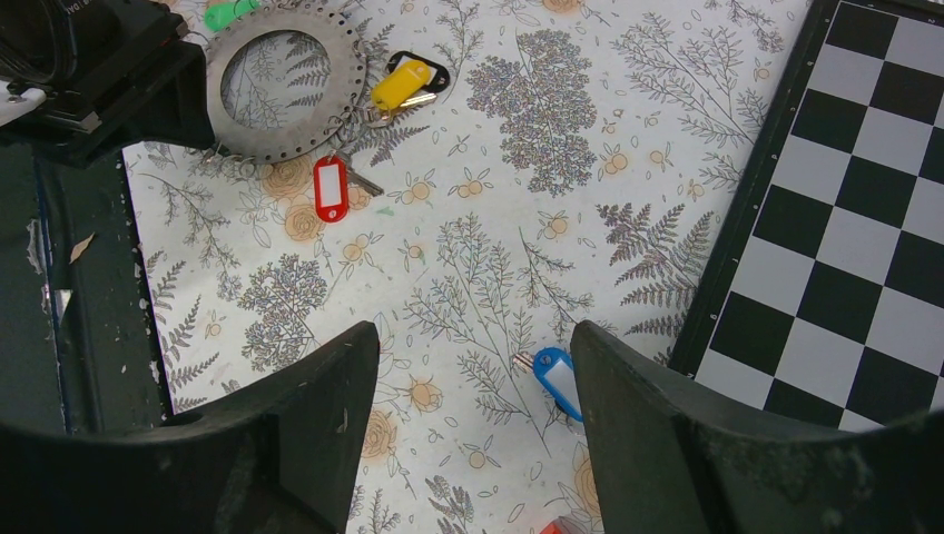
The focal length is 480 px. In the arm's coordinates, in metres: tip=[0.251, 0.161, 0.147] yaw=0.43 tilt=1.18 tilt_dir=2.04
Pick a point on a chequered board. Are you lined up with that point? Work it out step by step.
Chequered board: pixel (869, 200)
Going straight down, the gripper lands at: (501, 375)
Error right in the picture ≈ 0.213 m
Error up in the picture ≈ 0.092 m
Picture right, in the arm's axes = (cos(yaw), sin(yaw)) = (cos(0.43), sin(0.43)) = (0.909, 0.417)
Picture up, in the arm's axes = (-sin(yaw), cos(yaw)) = (-0.417, 0.909)
Move = error right · picture right + error up · picture up = 0.213 · (0.909, 0.417) + 0.092 · (-0.417, 0.909) = (0.155, 0.172) m
New position = tip + move = (0.251, 0.161) + (0.155, 0.172) = (0.406, 0.333) m
Length of the move = √(0.155² + 0.172²) = 0.232 m
Lined up (within 0.02 m)? 0.232 ≥ 0.02, so no
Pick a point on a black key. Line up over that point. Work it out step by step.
Black key: pixel (433, 69)
Going straight down, the gripper lands at: (501, 375)
Error right in the picture ≈ -0.044 m
Error up in the picture ≈ 0.212 m
Picture right, in the arm's axes = (cos(yaw), sin(yaw)) = (cos(0.43), sin(0.43)) = (0.909, 0.417)
Picture up, in the arm's axes = (-sin(yaw), cos(yaw)) = (-0.417, 0.909)
Move = error right · picture right + error up · picture up = -0.044 · (0.909, 0.417) + 0.212 · (-0.417, 0.909) = (-0.128, 0.174) m
New position = tip + move = (0.251, 0.161) + (-0.128, 0.174) = (0.123, 0.335) m
Length of the move = √((-0.128)² + 0.174²) = 0.216 m
Lined up before the move (within 0.02 m)? 0.216 ≥ 0.02, so no
